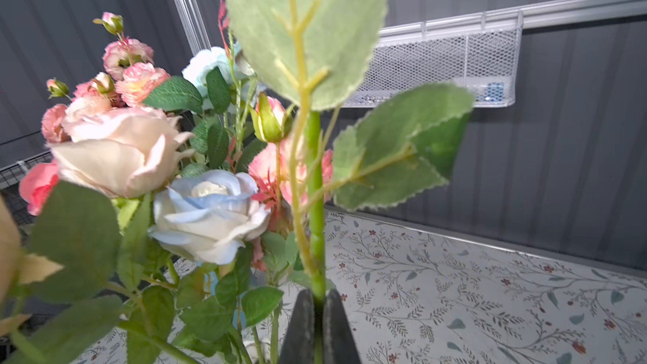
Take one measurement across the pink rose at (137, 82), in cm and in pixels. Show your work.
Real size ≈ 6.7 cm
Edge pixels: (122, 98), (153, 66)
Size in pixels = sqrt((153 - 122)^2 + (98 - 66)^2) = 45 px
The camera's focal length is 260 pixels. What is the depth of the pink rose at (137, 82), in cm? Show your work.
Depth = focal length * real size / size in pixels = 260 * 6.7 / 45 = 38.7 cm
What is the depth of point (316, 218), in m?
0.083
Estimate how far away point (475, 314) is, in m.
0.490
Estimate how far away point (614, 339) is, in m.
0.419
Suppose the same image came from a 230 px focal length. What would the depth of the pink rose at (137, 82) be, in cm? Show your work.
Depth = focal length * real size / size in pixels = 230 * 6.7 / 45 = 34.2 cm
